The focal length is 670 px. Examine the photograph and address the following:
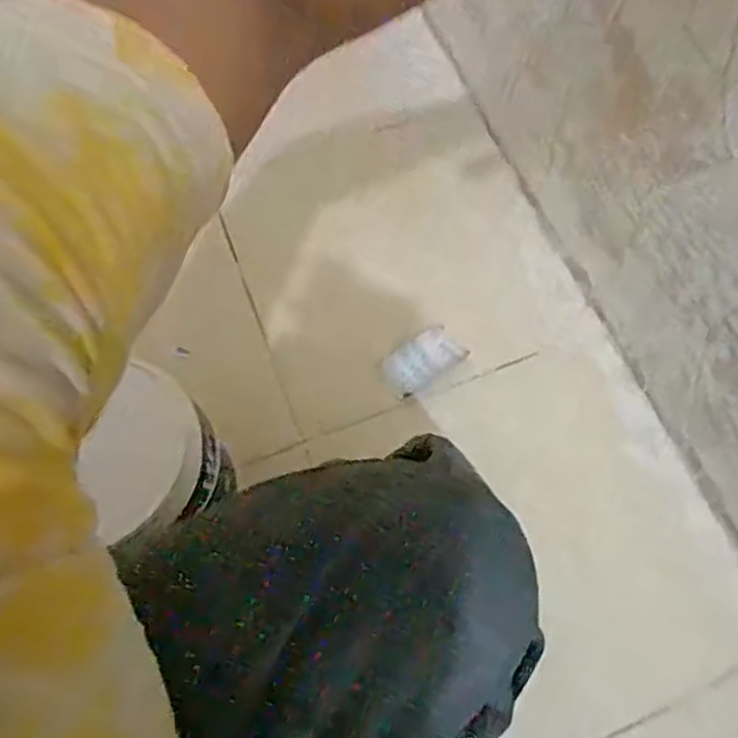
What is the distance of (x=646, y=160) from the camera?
2.087 ft

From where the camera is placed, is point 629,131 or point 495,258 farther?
point 495,258

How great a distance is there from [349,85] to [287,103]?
97 millimetres

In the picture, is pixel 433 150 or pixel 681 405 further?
pixel 433 150

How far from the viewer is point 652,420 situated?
766 mm

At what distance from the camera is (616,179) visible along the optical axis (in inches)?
27.17

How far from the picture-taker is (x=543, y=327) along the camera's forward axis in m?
0.84

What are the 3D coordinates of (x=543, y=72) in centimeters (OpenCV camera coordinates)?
(20.5, -34.6, 76.1)

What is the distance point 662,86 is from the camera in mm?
579

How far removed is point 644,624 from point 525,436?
0.24m

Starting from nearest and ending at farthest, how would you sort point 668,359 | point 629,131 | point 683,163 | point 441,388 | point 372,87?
point 683,163 < point 629,131 < point 668,359 < point 441,388 < point 372,87

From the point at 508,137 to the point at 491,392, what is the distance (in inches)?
14.23

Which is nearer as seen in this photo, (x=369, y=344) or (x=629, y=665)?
(x=629, y=665)

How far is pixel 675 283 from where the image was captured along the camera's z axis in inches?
25.95

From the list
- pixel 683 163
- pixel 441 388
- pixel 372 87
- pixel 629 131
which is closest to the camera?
pixel 683 163

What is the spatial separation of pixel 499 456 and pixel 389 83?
570mm

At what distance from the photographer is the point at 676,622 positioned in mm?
699

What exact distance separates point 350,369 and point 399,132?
1.323ft

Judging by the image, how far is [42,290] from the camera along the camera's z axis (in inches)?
6.41

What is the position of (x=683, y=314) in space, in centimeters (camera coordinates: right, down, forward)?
(32.8, -5.7, 66.9)

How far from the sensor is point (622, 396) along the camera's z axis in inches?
30.88

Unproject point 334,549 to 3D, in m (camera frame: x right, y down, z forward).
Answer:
(-0.017, 0.096, 0.362)

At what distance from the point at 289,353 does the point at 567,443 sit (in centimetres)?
35.3
